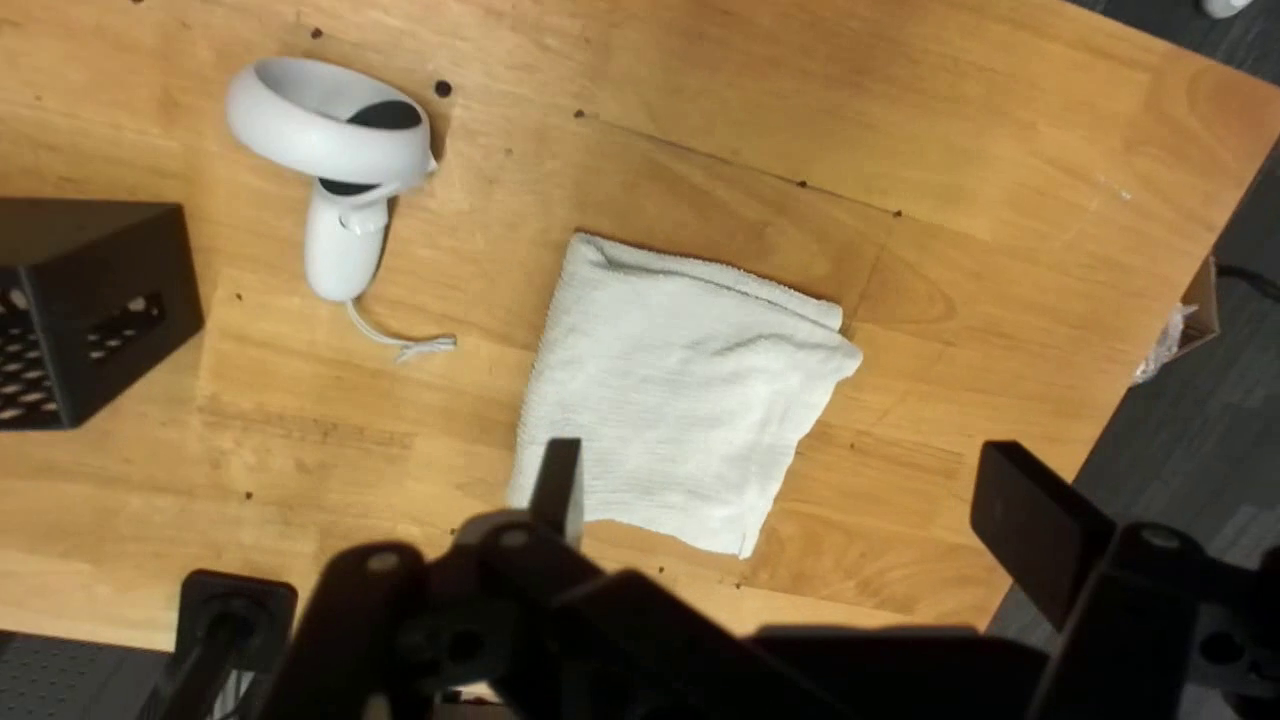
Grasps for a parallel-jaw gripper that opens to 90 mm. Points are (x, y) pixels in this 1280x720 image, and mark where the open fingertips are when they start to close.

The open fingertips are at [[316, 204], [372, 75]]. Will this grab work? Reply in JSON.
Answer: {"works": true}

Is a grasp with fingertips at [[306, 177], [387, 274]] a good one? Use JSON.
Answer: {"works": false, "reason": "finger_hits_object"}

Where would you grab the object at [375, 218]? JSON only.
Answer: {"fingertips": [[286, 226], [408, 229]]}

